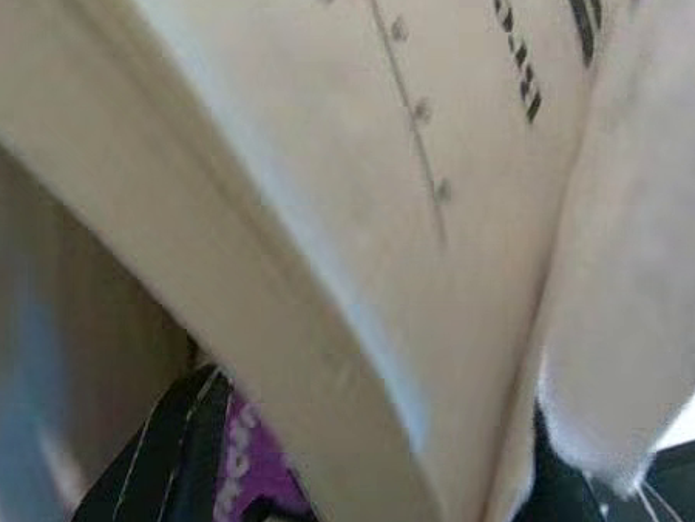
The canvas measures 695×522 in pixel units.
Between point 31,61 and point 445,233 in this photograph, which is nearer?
point 31,61

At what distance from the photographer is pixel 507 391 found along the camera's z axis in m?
0.077

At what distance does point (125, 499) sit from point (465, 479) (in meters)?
0.040

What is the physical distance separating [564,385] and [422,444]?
2.1 cm

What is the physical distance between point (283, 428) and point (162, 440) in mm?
24

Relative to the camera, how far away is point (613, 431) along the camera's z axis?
7.3cm

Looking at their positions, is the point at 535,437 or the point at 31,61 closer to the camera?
the point at 31,61

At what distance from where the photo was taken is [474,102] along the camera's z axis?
0.091 m

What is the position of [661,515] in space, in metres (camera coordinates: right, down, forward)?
(0.036, 0.029, 0.072)

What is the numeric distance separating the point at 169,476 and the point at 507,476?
4.1 cm

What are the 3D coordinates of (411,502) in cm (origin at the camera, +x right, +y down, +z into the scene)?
(0.7, 2.6, 6.7)

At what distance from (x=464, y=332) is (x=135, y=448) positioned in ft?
0.147

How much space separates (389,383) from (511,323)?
0.025 m

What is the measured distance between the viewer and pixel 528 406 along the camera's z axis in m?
0.076

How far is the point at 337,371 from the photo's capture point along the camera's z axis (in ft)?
0.199

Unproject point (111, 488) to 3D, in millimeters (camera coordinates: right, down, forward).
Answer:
(-29, 28, 74)

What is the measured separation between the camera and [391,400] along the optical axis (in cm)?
6.1

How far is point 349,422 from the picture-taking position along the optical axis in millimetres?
63

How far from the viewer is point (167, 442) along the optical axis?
0.266 feet

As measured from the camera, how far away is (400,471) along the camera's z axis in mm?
65
